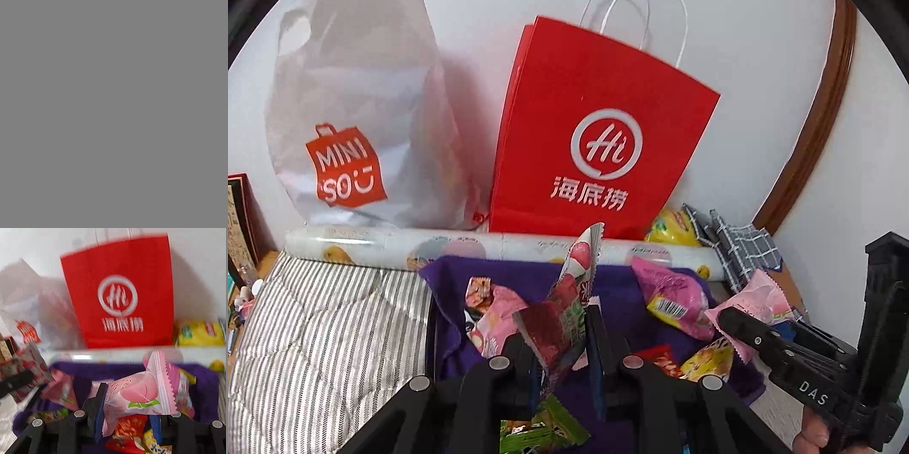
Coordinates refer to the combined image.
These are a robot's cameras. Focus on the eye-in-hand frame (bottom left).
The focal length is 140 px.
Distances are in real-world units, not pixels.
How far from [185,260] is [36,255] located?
45.4 centimetres

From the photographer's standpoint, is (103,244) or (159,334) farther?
(159,334)

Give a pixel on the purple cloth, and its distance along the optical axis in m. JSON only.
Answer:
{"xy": [205, 379], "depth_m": 0.204}

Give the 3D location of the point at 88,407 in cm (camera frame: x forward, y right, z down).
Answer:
(8.5, -1.7, 4.3)

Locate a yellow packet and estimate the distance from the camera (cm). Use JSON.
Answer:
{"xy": [200, 333], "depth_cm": 29.9}

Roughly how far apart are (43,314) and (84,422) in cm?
32.8

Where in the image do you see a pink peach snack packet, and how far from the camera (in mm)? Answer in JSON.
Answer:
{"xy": [143, 395], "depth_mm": 81}

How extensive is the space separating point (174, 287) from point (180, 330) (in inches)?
4.64

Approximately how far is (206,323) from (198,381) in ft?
0.65

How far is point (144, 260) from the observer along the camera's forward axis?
0.22 meters

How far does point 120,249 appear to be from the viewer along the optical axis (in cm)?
22.0

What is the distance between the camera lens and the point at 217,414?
5.49 inches

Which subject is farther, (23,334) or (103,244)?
(23,334)

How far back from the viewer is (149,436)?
6.09 inches

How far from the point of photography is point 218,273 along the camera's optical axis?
26.5 cm

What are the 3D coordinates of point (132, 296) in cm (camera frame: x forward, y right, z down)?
(27.0, 3.7, -8.8)

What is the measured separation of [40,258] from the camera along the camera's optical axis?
36.8 cm

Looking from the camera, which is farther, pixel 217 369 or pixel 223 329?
pixel 223 329

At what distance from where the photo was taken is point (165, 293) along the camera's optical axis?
0.796 ft

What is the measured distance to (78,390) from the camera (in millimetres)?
284
